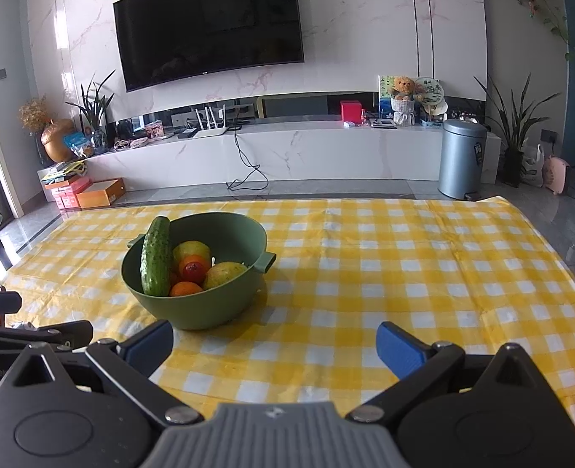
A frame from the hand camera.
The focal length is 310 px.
Give the depth of the surface at (97, 52) relative to the camera. Give it in inches. Number only. 67.3
How far back from the lens is the surface at (210, 364)? Give it in inches. Number only. 12.8
How far is the bowl at (201, 306) away from the cucumber at (156, 257)? Give it in inches. Number only. 3.4
the depth at the cucumber at (156, 257)? Give it in inches. Number only. 14.0
